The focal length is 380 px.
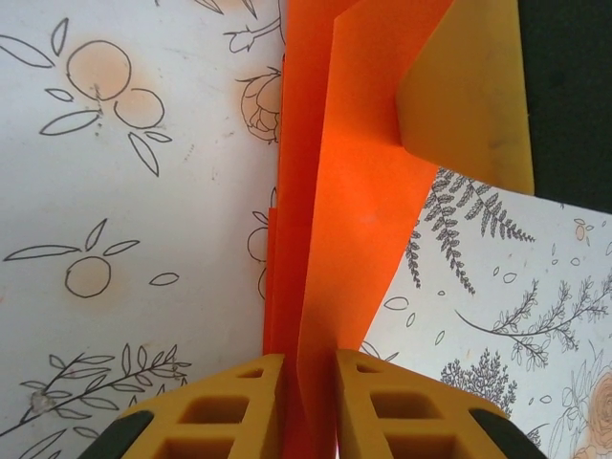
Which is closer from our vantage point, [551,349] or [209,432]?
[209,432]

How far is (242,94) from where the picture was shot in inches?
3.62

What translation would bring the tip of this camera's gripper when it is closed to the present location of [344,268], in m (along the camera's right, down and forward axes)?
(0.009, -0.025, 0.002)

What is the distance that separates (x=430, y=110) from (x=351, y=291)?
0.047m

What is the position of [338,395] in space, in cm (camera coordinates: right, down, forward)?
(0.8, 3.5, 7.9)

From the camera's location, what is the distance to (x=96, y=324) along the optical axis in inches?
2.98

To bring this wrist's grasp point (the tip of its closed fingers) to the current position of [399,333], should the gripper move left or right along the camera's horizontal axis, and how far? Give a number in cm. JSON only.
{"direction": "right", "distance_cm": 2.8}

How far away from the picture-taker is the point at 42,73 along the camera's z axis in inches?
2.82

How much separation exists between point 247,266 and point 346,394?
0.038 metres

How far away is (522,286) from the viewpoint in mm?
150

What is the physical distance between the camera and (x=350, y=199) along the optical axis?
94 mm

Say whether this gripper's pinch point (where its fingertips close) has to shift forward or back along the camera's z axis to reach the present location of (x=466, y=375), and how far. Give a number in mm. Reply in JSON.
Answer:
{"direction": "forward", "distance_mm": 39}

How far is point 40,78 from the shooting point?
2.81 inches

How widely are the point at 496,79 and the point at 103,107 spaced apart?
0.073 m

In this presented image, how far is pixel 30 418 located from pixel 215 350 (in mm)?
36

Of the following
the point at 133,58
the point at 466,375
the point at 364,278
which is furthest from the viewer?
the point at 466,375

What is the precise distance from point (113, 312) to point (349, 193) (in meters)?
0.059

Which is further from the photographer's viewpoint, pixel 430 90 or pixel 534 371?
pixel 534 371

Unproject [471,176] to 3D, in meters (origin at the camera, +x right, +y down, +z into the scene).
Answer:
(0.030, -0.009, 0.065)

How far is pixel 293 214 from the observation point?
9.3 cm

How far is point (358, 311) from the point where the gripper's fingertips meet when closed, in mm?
20

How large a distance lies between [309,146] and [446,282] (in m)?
0.070

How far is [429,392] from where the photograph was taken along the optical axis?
69mm

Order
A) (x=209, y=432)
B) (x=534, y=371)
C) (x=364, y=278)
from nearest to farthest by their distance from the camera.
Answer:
(x=209, y=432) < (x=364, y=278) < (x=534, y=371)

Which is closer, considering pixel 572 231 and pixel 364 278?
pixel 364 278

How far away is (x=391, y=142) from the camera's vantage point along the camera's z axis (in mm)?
96

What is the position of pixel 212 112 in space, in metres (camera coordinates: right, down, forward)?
(-0.021, -0.028, 0.088)
